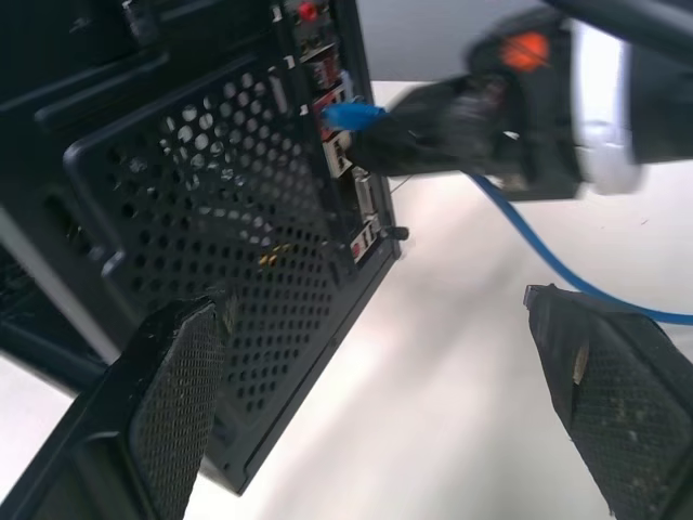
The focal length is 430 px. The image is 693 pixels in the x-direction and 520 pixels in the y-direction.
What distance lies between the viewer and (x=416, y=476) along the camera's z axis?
0.641 feet

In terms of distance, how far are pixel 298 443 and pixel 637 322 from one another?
0.625 ft

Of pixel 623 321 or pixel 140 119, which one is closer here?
pixel 623 321

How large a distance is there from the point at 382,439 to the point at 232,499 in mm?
79

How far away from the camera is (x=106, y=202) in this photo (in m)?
0.133

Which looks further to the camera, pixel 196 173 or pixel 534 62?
pixel 196 173

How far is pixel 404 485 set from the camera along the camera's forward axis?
0.193 metres

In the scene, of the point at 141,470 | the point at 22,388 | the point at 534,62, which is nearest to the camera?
the point at 141,470

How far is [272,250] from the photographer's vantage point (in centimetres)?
20.4

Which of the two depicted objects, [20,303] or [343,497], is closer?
[343,497]

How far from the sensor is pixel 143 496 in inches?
2.36

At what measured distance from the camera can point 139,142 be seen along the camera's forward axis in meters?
0.139

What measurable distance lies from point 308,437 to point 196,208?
0.443ft

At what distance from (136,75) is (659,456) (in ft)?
0.524

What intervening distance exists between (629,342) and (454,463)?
0.152m

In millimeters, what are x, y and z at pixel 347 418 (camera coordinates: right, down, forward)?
(0, 84, 229)

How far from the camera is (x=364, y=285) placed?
11.26 inches

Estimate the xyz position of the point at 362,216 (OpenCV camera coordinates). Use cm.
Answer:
(1.0, -2.9, 27.2)

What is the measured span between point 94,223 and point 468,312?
210mm

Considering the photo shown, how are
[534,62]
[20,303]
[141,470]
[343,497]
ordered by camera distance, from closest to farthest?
[141,470] < [534,62] < [343,497] < [20,303]

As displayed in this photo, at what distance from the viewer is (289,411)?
0.770 feet

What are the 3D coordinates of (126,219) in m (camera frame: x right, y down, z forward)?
(-0.073, -0.014, 0.139)

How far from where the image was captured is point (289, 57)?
190 mm
